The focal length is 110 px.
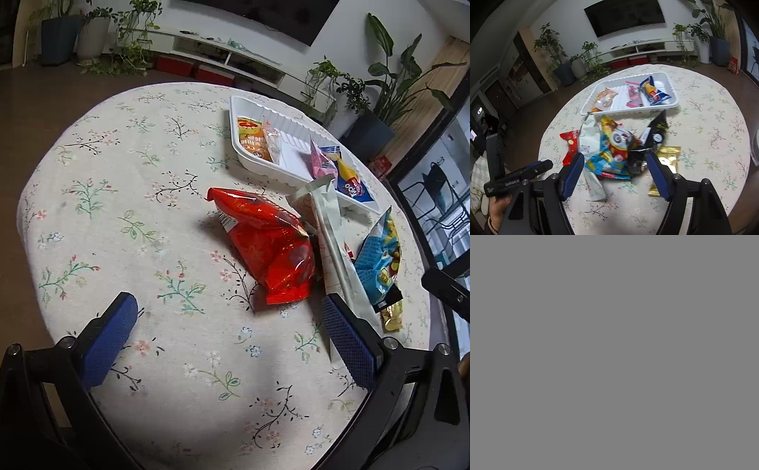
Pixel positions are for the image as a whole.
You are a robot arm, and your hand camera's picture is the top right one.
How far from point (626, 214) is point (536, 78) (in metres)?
3.54

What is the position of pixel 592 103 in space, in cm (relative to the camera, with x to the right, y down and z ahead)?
(-7.6, -7.4, 36.4)

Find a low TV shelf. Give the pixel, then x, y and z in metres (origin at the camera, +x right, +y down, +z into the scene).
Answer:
[641, 48], at (0.488, -1.395, 1.621)

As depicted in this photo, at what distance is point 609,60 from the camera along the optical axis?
1.81 metres

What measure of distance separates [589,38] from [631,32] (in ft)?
2.75

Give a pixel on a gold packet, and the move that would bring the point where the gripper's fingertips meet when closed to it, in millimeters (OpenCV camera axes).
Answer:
(668, 159), offset (89, 20, 36)

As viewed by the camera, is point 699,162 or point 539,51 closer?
point 699,162

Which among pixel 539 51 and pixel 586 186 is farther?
pixel 539 51

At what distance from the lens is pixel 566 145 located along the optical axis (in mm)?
294

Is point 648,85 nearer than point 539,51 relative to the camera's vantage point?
Yes

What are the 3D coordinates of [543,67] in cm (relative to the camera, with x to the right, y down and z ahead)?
(-190.6, -155.4, 220.5)

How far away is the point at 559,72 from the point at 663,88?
249.2 centimetres

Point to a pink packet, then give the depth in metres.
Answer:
(633, 96), 0.303 metres

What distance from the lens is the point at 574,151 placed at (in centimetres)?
21.2

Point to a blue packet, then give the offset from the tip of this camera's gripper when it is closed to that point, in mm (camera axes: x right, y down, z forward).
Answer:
(656, 94), offset (102, -115, 129)

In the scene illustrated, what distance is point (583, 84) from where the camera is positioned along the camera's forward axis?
203.0 cm

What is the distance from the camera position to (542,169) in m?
0.15

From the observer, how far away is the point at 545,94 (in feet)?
9.24

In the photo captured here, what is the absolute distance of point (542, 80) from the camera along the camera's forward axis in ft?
8.02

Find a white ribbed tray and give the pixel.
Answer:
(670, 81)

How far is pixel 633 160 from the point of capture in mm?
160

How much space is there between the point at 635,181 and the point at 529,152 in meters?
1.77

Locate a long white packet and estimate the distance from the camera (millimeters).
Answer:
[587, 141], 204 millimeters
